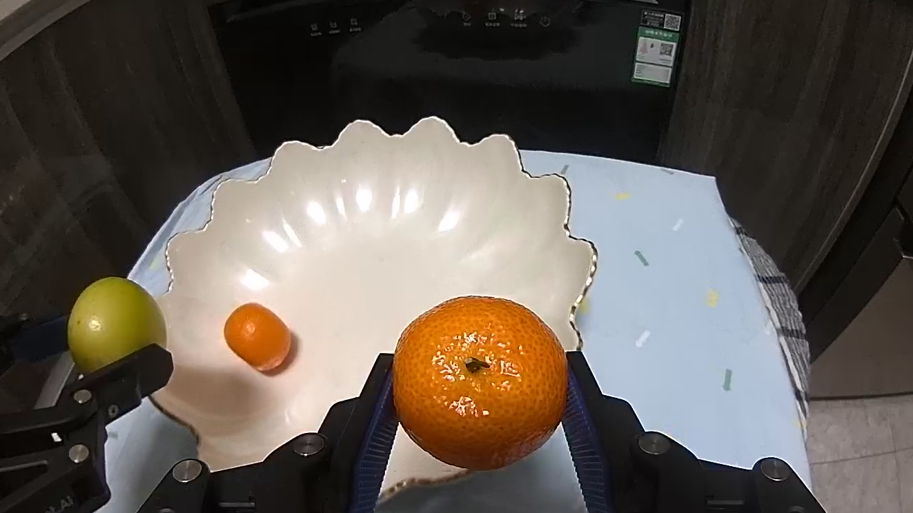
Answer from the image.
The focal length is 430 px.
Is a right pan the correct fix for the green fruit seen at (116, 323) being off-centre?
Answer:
no
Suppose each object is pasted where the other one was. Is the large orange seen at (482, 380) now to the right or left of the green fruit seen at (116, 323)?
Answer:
left
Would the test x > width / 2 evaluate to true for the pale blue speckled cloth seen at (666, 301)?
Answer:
yes
